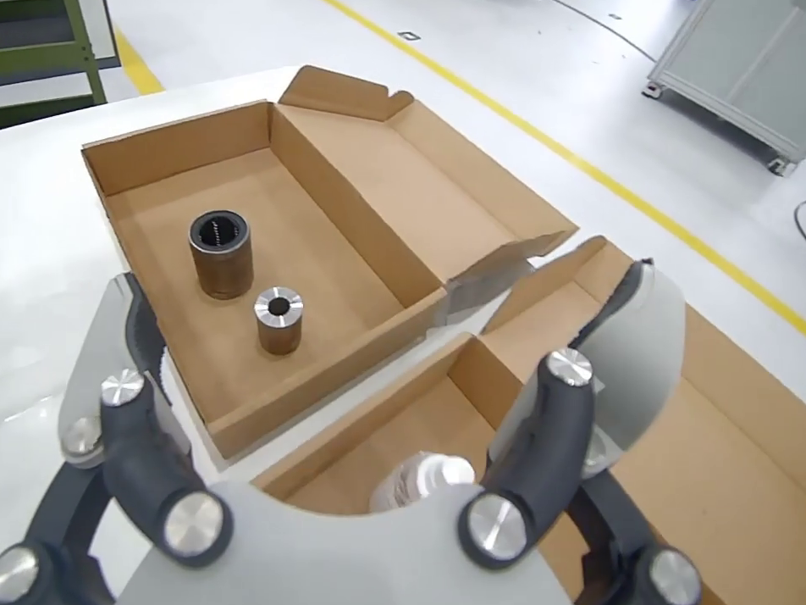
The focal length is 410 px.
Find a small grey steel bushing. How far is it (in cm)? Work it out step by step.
Pixel: (279, 321)
Opposite edges: (256, 321), (301, 321)
Apparent size = 301 - 256 = 45 px
True size: about 3.5 cm
Depth = focal length * true size / apparent size = 410 * 3.5 / 45 = 31.9 cm
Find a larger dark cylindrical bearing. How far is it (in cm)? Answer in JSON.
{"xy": [221, 256], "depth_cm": 33.1}
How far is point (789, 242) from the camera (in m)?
1.46
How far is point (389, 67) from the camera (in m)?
1.89
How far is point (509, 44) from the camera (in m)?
2.29
